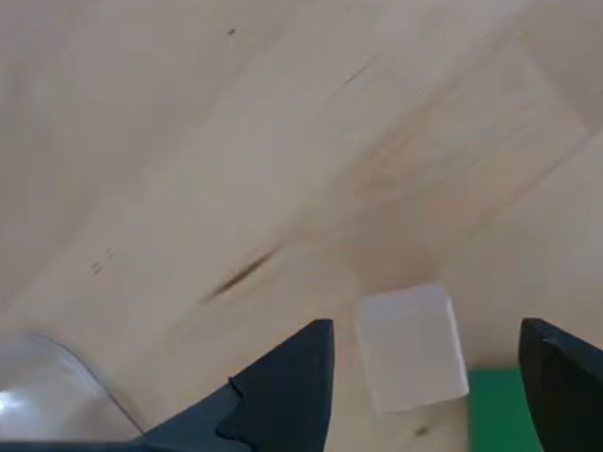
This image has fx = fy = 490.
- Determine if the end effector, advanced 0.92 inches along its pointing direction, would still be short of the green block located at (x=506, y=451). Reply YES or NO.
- YES.
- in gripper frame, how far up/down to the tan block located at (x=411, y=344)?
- 1.2 inches down.
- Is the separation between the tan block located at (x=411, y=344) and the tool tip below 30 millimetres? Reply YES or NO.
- NO.
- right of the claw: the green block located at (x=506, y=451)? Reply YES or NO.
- YES.
